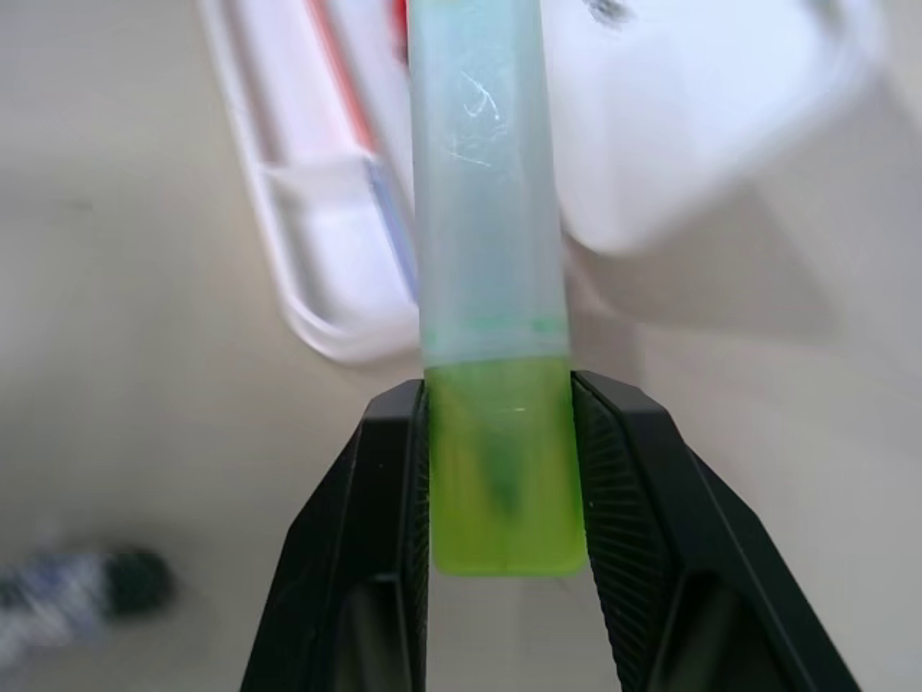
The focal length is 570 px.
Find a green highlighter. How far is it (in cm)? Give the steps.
Location: (504, 472)
Opposite edges: (422, 290), (563, 283)
Apparent size = √((563 − 422)² + (290 − 283)²) = 141 px
Real size ≈ 2.4 cm
Depth = focal length × real size ÷ apparent size = 570 × 2.4 ÷ 141 = 9.7 cm
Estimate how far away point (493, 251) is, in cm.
9.5
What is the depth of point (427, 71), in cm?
10.3
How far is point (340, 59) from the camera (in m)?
0.221
